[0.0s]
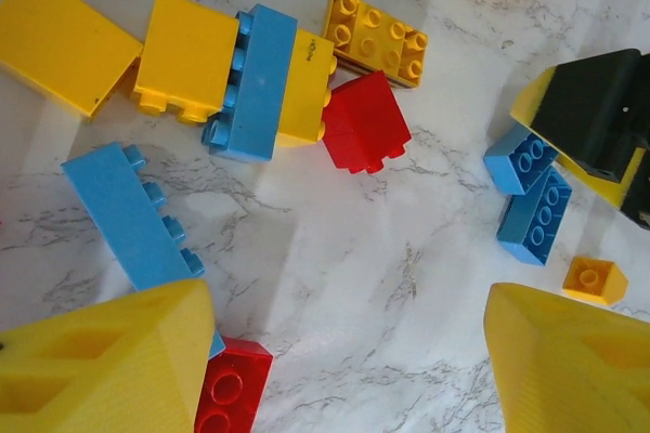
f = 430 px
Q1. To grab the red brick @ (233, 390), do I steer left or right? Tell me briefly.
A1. Going by the photo, left.

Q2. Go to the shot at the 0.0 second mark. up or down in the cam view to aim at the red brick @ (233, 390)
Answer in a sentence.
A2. Go down to aim at the red brick @ (233, 390).

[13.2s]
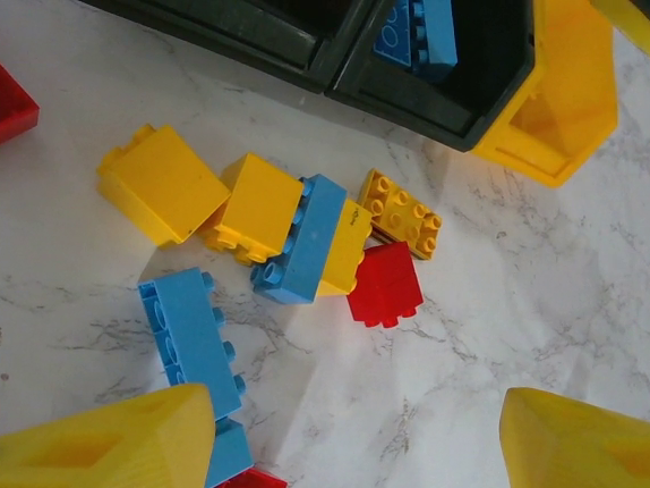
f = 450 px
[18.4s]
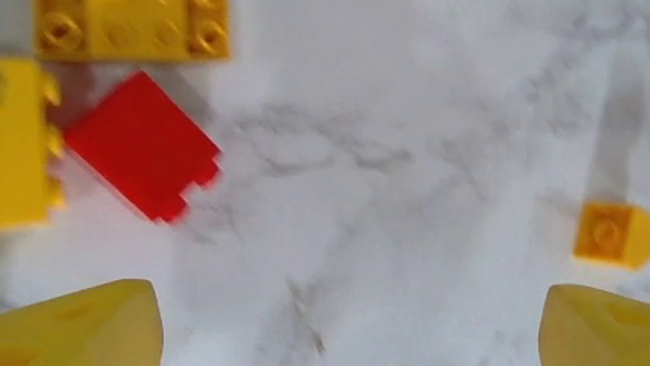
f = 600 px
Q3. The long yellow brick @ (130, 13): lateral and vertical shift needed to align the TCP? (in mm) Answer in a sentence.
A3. Move 74mm to the left and 8mm up to align with the long yellow brick @ (130, 13).

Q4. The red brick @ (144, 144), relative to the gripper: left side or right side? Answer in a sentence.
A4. I'm going with left.

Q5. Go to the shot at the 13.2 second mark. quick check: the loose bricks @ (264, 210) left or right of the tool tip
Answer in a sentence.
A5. Pretty sure it's left.

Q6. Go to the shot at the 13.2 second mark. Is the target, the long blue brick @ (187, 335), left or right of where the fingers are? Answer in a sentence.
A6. I'd say left.

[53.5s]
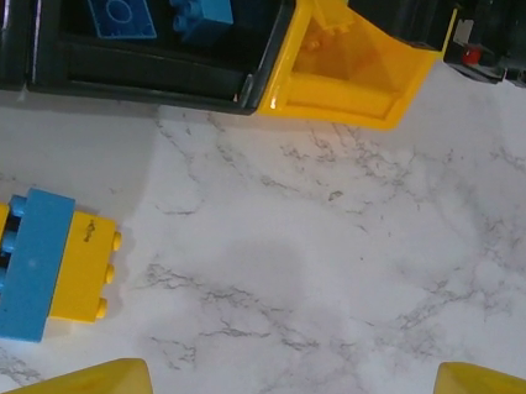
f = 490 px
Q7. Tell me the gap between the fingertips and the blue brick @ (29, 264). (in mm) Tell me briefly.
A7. roughly 153mm

